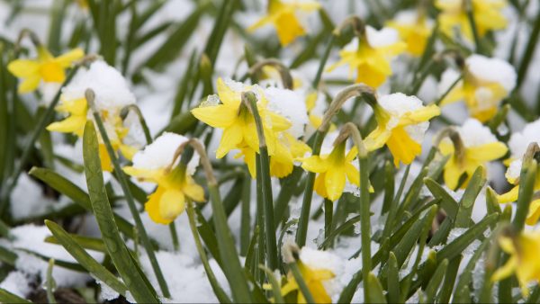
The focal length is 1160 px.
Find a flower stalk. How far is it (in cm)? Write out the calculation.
Location: (126, 192)
Opposite edges: (86, 89), (167, 296)
Size in pixels = √((167 − 86)² + (296 − 89)²) = 222 px
Real size ≈ 14.7 cm
Depth = focal length × real size ÷ size in pixels = 1160 × 14.7 ÷ 222 = 76.8 cm
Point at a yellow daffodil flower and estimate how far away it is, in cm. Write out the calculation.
Location: (240, 121)
Opposite edges: (201, 105), (276, 137)
Size in pixels = √((276 − 201)² + (137 − 105)²) = 82 px
Real size ≈ 4.9 cm
Depth = focal length × real size ÷ size in pixels = 1160 × 4.9 ÷ 82 = 69.3 cm
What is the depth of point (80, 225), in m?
0.97
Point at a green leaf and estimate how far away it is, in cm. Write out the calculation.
Location: (76, 194)
Opposite edges: (32, 167), (134, 236)
Size in pixels = √((134 − 32)² + (236 − 167)²) = 123 px
Real size ≈ 8.4 cm
Depth = focal length × real size ÷ size in pixels = 1160 × 8.4 ÷ 123 = 79.2 cm
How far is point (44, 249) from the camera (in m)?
0.88
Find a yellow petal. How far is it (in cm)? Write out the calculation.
Location: (216, 115)
Opposite edges: (191, 111), (236, 117)
Size in pixels = √((236 − 191)² + (117 − 111)²) = 45 px
Real size ≈ 2.7 cm
Depth = focal length × real size ÷ size in pixels = 1160 × 2.7 ÷ 45 = 69.6 cm
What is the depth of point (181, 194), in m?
0.68
